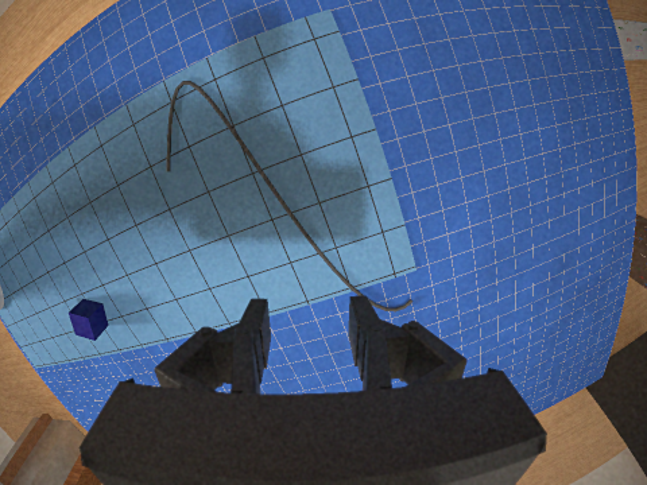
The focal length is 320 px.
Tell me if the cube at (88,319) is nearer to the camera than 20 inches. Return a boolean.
true
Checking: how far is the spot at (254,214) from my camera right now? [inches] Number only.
9.5
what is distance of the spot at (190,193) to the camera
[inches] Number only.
9.2
